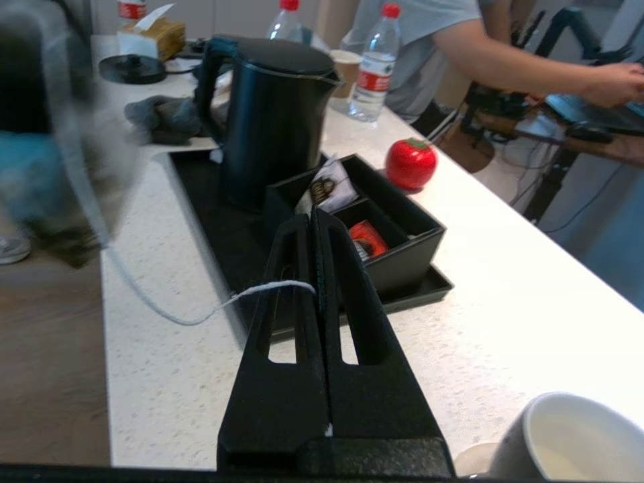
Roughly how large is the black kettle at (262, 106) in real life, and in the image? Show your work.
Real size ≈ 21.1 cm
Endpoints: (238, 204), (279, 40)
Apparent size = √((279 - 238)² + (204 - 40)²) = 169 px
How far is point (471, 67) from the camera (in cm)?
102.5
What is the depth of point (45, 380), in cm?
126.7
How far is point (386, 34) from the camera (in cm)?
80.9
